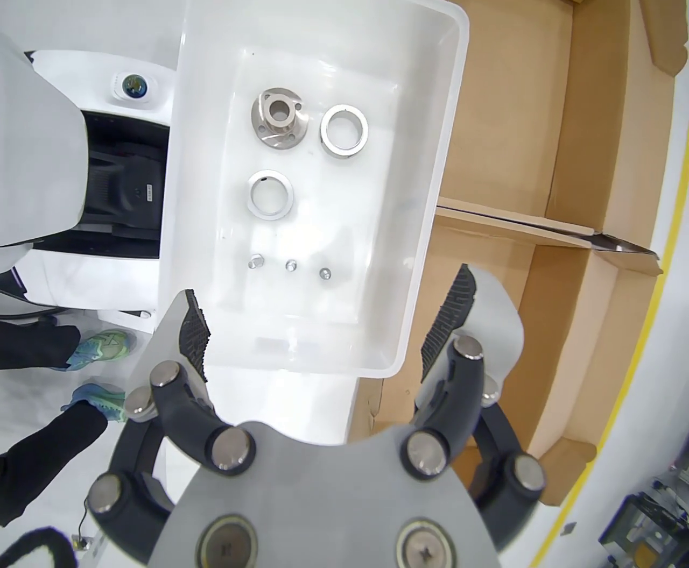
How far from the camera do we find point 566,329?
281 mm

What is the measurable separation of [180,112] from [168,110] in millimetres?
514

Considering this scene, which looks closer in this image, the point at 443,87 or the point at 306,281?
the point at 443,87

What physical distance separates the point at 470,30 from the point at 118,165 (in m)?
0.732

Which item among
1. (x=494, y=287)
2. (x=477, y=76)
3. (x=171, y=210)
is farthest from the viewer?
(x=477, y=76)

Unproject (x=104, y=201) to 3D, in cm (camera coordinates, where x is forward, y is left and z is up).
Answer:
(59.2, 52.7, 17.3)

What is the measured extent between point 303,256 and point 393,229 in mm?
101

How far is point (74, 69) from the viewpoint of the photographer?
1.656 feet

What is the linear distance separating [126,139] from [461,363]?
31.34 inches

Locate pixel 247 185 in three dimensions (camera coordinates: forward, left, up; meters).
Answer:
(0.256, 0.082, 0.089)

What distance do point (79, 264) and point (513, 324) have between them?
76.3 cm

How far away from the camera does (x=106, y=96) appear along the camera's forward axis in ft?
1.692

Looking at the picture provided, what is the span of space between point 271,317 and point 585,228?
14.19 inches

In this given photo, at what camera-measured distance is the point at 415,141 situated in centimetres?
23.4

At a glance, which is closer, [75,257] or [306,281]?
[306,281]

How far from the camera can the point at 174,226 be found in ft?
0.594

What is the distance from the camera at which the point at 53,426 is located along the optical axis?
2.441 ft

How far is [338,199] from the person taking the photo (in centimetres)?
28.2

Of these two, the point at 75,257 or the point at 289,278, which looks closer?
the point at 289,278

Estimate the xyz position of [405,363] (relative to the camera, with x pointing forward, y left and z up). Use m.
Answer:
(0.329, -0.096, -0.114)

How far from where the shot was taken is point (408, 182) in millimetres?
242

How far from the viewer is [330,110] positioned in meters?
0.253

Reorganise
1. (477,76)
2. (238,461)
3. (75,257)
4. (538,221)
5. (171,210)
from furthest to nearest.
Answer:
(75,257)
(477,76)
(538,221)
(171,210)
(238,461)
